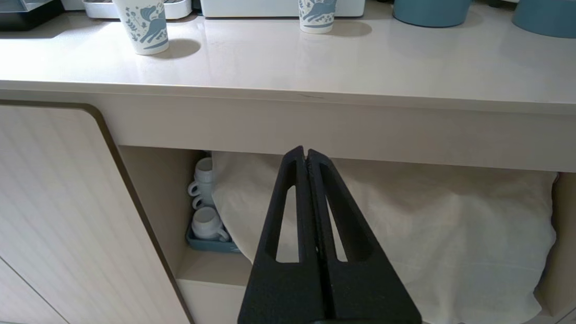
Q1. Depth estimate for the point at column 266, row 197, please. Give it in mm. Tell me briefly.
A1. The z-distance from the camera to the point at column 266, row 197 is 726 mm.

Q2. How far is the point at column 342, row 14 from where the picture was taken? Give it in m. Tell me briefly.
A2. The camera is separated from the point at column 342, row 14 by 0.587 m.

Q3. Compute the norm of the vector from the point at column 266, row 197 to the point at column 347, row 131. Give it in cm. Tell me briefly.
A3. Straight-line distance, the point at column 266, row 197 to the point at column 347, row 131: 33.2 cm.

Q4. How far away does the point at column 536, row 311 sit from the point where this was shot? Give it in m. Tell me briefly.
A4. The distance from the camera to the point at column 536, row 311 is 0.695 m.

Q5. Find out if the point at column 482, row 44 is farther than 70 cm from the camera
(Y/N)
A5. N

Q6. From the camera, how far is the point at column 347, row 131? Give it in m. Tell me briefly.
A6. From the lens, the point at column 347, row 131 is about 0.439 m away.

